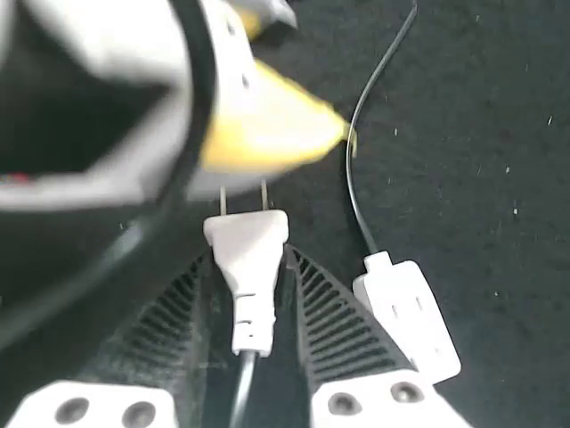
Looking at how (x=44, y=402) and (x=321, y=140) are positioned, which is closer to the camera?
(x=44, y=402)

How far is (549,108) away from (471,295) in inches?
4.80

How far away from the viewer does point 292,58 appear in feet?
0.683

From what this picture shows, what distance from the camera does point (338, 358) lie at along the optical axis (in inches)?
3.39

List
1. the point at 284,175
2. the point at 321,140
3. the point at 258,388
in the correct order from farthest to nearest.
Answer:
1. the point at 284,175
2. the point at 258,388
3. the point at 321,140

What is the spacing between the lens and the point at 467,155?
21.4 cm

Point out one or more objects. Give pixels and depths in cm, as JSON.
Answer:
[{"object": "white outlet socket", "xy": [407, 312], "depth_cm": 16.9}, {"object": "white two-prong plug", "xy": [245, 245], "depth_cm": 12.2}]

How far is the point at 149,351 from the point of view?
86 millimetres

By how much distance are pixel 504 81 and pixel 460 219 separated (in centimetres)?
8.9

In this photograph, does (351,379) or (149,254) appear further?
(149,254)

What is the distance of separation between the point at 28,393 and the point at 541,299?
0.763ft

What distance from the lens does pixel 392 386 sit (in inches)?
3.02

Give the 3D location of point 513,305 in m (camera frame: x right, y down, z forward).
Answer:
(0.114, 0.048, 0.199)

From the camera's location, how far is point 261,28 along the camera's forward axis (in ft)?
0.385

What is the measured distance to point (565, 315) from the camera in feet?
0.665

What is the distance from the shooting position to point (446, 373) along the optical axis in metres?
0.164

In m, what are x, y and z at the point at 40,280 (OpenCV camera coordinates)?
(-0.097, 0.029, 0.165)

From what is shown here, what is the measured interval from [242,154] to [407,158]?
0.145m
